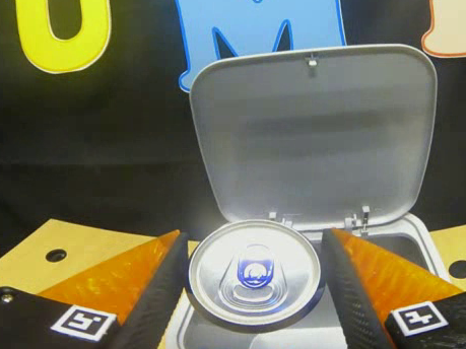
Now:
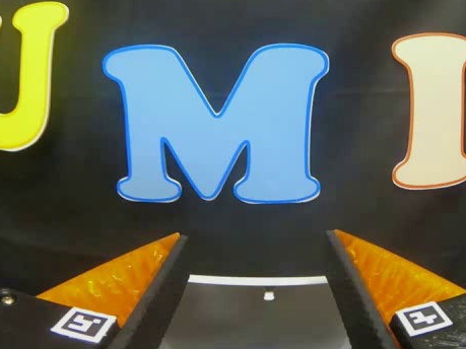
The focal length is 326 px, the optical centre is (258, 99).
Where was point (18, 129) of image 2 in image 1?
[85, 48]
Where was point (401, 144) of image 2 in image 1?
[424, 15]
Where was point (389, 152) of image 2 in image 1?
[415, 22]
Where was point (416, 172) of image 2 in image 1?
[443, 41]
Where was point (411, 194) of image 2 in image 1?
[442, 63]
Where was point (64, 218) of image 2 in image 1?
[132, 121]
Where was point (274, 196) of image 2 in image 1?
hidden
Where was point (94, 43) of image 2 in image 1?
out of view
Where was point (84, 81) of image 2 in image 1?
out of view
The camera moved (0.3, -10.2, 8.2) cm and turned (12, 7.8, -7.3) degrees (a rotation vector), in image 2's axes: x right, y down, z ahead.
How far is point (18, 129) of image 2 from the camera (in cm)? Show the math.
Match in image 1: (85, 48)
Lens distortion: too large to triangulate
Estimated depth ≈ 44.0 cm
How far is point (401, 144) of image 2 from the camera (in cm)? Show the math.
Match in image 1: (424, 15)
Lens distortion: too large to triangulate
Estimated depth ≈ 48.7 cm
